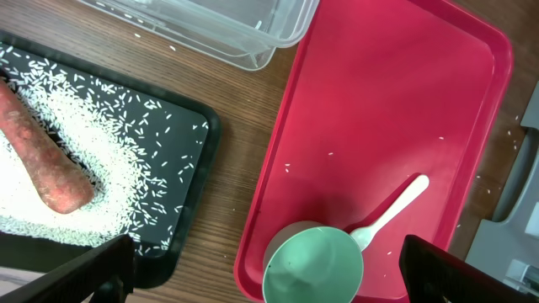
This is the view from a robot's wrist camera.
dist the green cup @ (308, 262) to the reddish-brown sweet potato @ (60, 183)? 0.279 meters
